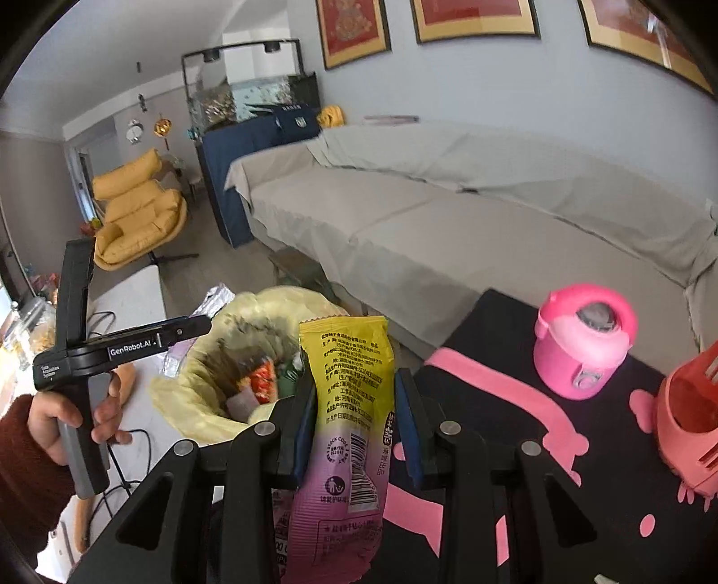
**Next, the distance between the point at (525, 266) and the point at (442, 299). Give it in millimetres.**
The point at (525, 266) and the point at (442, 299) are 227 mm apart.

**I want to know how far the point at (442, 299) is from the camera. Give it in millimetres.**
From where the picture was taken, the point at (442, 299) is about 637 mm away.

**Between the point at (389, 537) and the point at (349, 157), which is further from where the shot was taken?**
Of the point at (349, 157) and the point at (389, 537), the one sitting further away is the point at (349, 157).

**For the point at (525, 266) and the point at (531, 340), whose distance to the camera is larger?**
Of the two, the point at (525, 266) and the point at (531, 340), the farther is the point at (525, 266).

**Does the camera see the point at (392, 93) from a shorter distance than the point at (288, 170)? Answer yes or no.**
yes

